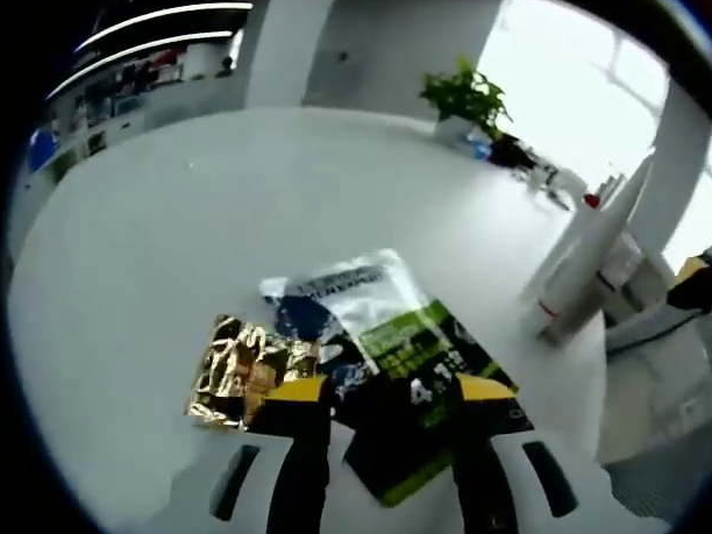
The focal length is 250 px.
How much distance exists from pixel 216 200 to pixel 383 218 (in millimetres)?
191

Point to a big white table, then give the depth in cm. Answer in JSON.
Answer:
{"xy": [219, 208], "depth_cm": 22.9}

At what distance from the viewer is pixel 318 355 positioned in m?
0.135

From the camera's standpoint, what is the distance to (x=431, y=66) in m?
1.711

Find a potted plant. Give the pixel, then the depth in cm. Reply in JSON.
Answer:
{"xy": [465, 98], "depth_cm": 67.6}

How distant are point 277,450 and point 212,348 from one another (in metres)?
0.093

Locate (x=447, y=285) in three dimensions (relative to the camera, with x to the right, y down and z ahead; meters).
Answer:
(0.079, 0.016, 0.203)

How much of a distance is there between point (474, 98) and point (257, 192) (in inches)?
33.42

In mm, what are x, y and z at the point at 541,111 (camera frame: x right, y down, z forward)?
(1478, -1326, 1295)

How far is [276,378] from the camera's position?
0.387ft

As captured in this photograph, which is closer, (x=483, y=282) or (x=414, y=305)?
(x=414, y=305)

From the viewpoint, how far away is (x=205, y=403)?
0.098 meters

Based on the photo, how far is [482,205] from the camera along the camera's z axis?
1.261 ft

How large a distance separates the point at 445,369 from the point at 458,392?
0.060 metres

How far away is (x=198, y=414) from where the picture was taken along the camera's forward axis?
9.3 centimetres

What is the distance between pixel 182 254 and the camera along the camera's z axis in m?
0.173

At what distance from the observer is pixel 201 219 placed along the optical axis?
21.1cm

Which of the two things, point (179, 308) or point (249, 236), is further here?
point (249, 236)

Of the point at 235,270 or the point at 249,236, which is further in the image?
the point at 249,236
